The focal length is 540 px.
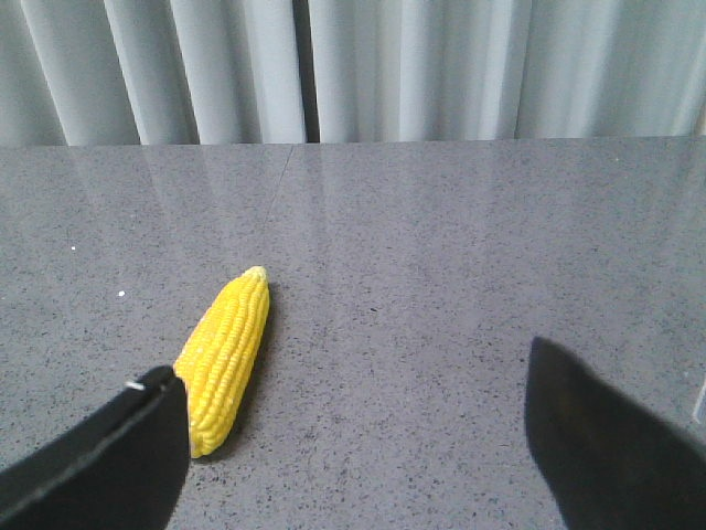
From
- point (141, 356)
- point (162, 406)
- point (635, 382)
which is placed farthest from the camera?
point (141, 356)

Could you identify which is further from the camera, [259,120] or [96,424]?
[259,120]

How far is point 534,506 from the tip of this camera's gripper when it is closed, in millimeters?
254

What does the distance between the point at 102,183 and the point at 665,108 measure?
29.11 inches

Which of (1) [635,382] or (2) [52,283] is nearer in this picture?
(1) [635,382]

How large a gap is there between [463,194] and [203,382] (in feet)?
1.271

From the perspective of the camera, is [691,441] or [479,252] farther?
[479,252]

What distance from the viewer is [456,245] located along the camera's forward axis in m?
0.541

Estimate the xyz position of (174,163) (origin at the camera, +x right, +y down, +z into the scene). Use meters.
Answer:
(-0.231, -0.117, 0.721)

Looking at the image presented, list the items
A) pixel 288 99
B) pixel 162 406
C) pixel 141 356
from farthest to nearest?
pixel 288 99 → pixel 141 356 → pixel 162 406

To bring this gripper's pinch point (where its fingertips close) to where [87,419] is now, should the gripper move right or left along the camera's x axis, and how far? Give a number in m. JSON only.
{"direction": "left", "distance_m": 0.046}

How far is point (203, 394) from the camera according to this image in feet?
1.111

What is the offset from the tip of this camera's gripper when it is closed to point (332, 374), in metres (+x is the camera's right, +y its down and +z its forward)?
(-0.016, 0.060, 0.289)

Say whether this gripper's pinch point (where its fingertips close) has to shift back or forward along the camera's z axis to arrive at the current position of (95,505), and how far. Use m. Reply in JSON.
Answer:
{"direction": "back", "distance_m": 0.038}

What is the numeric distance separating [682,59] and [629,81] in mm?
63

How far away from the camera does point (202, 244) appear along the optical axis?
56.1 centimetres

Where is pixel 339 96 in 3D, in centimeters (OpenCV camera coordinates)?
(-1.4, -21.3, 74.4)

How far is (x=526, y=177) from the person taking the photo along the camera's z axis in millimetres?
654

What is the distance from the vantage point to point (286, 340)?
438 millimetres

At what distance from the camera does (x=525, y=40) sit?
0.689m

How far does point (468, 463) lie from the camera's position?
13.45 inches

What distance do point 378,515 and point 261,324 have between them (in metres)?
0.164

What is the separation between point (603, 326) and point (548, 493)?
165mm

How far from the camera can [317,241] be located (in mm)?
557

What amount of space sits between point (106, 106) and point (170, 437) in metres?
0.785

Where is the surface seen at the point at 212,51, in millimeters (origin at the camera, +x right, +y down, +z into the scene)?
(-181, -265, 721)

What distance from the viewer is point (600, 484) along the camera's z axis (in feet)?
0.286
